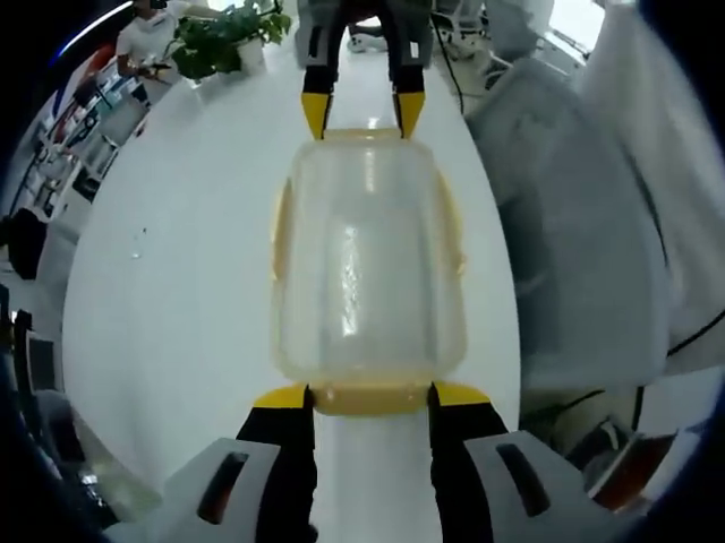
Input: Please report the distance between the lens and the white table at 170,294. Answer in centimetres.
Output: 25.5 centimetres
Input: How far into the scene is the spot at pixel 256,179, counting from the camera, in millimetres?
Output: 306 millimetres
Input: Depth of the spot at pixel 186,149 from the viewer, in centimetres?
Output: 36.0 centimetres
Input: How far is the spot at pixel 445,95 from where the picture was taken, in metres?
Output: 0.365 metres
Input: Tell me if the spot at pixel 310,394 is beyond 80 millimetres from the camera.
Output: yes
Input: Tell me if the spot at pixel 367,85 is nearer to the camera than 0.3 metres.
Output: no
